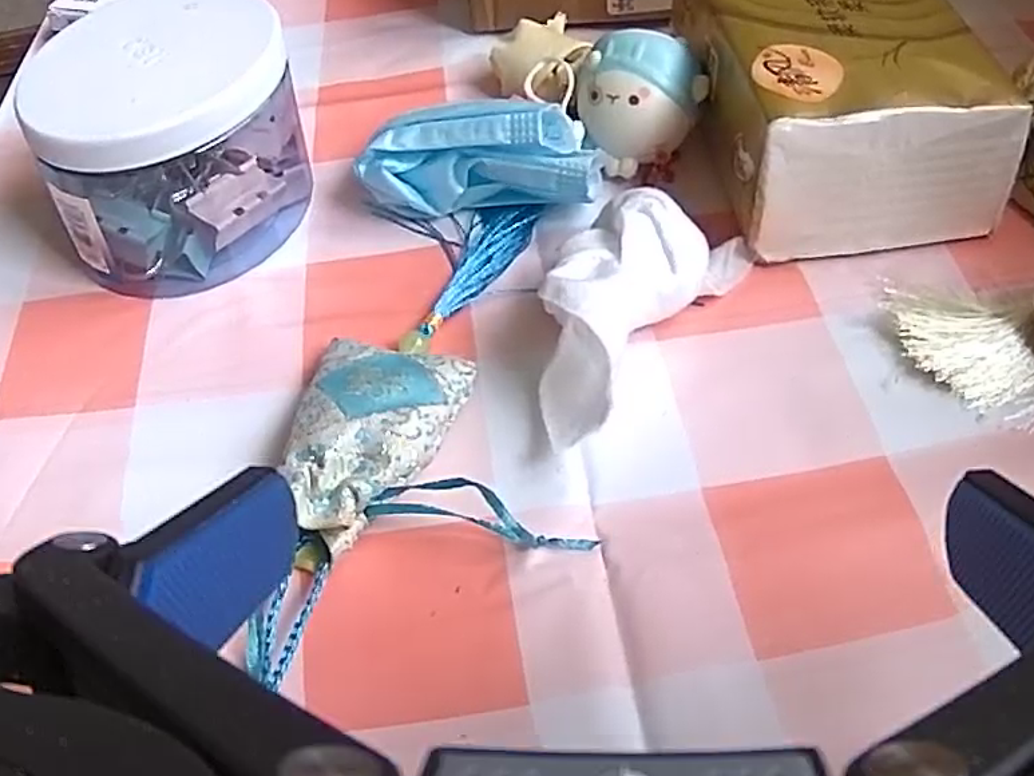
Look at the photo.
<question>If the arm on the image's left takes whichever of the two is further left, which does it take, the round soft toy or the shiny silk pouch?</question>
<answer>The shiny silk pouch.</answer>
<question>Scanning the picture right to left like Arabic text, which would you reach first, the white sock at (619, 288) or the shiny silk pouch?</question>
<answer>The white sock.</answer>
<question>Going left to right through the image, is the crinkled blue mask the first of the crinkled blue mask and the round soft toy you would count?</question>
<answer>Yes.</answer>
